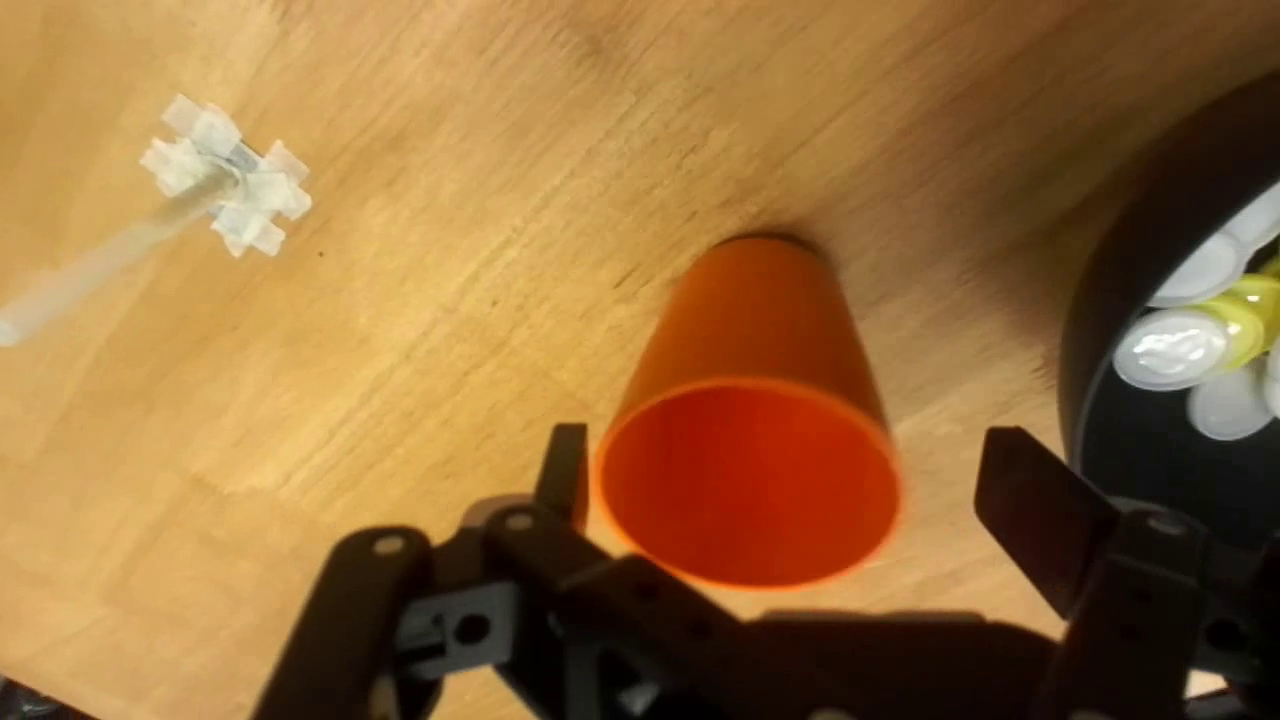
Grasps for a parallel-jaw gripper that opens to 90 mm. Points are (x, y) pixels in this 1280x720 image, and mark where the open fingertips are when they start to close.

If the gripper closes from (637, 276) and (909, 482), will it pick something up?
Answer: Yes

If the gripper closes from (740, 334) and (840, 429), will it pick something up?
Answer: No

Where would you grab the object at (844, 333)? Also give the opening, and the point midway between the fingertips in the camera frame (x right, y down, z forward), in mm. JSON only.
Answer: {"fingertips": [[572, 418], [932, 415]], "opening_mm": 87, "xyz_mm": [25, 13, 180]}

